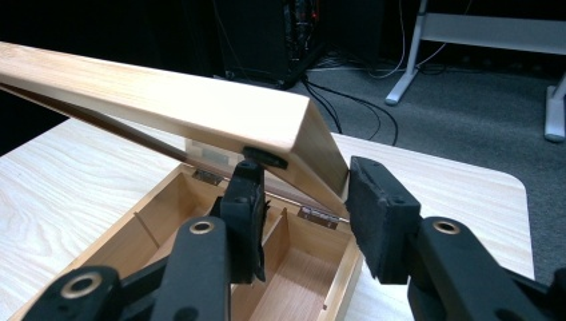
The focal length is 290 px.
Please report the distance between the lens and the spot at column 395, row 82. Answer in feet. 6.2
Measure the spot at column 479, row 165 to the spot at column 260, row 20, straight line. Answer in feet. 4.4
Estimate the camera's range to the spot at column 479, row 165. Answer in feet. 4.2
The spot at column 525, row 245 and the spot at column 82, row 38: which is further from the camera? spot at column 82, row 38
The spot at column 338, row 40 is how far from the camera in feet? 7.0
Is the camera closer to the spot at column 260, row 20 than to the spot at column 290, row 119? no
